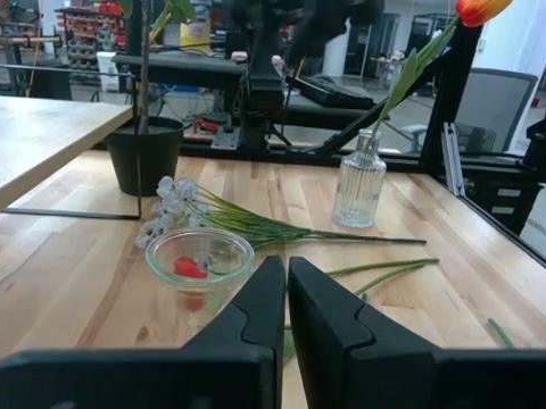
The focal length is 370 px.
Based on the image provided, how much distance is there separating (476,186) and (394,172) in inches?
6.33

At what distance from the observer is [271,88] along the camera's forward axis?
0.657 meters

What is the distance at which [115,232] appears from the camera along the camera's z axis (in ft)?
1.398

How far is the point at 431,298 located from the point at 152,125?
444 mm

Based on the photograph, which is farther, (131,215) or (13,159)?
(131,215)

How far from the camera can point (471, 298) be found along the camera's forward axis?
38.5 centimetres

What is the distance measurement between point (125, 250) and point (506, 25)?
3.383m

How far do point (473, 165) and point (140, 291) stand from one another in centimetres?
68.2

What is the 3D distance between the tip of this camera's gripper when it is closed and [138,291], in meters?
0.270

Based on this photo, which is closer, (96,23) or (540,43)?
(540,43)

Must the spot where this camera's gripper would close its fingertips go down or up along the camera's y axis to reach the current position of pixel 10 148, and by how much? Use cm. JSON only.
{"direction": "up", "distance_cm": 5.9}

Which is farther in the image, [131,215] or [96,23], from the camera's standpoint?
[96,23]

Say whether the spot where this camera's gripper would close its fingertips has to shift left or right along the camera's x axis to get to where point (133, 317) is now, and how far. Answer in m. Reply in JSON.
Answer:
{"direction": "left", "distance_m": 0.124}

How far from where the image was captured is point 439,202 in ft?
2.031

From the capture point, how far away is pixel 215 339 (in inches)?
2.37

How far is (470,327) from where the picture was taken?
0.343m

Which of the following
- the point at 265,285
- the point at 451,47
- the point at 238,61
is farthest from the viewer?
the point at 238,61

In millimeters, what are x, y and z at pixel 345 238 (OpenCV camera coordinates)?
(91, 43, 473)

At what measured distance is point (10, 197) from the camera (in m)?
0.195

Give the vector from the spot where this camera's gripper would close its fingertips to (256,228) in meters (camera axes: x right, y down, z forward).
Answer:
(-0.025, 0.010, 0.347)

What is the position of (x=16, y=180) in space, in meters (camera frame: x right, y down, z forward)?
(-0.146, -0.014, 0.201)

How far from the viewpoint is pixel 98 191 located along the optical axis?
52.2 centimetres

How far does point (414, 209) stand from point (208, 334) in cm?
57.0

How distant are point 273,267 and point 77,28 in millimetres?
4040

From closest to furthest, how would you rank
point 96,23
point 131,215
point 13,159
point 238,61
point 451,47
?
1. point 13,159
2. point 131,215
3. point 451,47
4. point 238,61
5. point 96,23

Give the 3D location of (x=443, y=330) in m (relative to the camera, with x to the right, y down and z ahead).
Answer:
(0.152, 0.113, 0.336)

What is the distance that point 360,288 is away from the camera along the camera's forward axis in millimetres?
381
